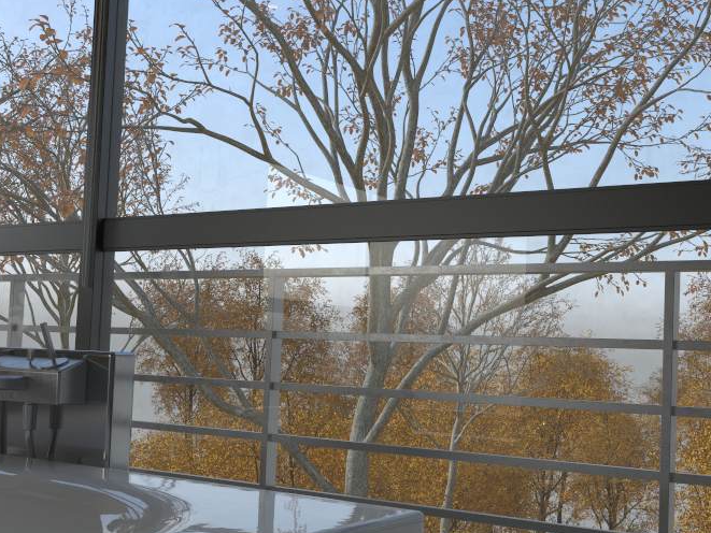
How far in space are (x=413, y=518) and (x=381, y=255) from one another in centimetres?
1341

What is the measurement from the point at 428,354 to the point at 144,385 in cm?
1024

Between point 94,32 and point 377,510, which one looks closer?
point 377,510

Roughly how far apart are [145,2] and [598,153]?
7.47 feet

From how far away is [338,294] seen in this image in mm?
3711

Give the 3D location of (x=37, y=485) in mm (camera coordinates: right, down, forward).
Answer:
(-531, 367, 1618)

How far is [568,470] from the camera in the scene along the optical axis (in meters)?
4.72

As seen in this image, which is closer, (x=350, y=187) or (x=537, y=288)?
(x=350, y=187)

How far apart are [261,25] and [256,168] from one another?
44.5 ft

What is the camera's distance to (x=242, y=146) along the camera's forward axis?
12256 mm

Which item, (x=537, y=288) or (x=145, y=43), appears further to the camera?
(x=537, y=288)

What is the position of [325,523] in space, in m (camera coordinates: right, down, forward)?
(-0.04, 0.34, 1.24)

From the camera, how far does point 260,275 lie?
5.47 metres

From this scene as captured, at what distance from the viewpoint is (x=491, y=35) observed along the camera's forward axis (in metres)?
16.9

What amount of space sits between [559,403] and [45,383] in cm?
331

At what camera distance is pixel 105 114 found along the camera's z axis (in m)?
2.74

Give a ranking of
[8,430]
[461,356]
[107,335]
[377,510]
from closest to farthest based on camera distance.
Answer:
[377,510] → [8,430] → [107,335] → [461,356]

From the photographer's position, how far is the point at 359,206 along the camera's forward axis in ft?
7.28

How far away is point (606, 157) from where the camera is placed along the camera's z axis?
12827 millimetres

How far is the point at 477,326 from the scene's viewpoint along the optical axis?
44.9ft

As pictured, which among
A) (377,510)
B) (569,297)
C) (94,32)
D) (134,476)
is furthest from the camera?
(569,297)

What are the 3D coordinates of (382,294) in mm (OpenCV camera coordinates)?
(417, 440, 14675)

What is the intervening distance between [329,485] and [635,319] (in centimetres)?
1124
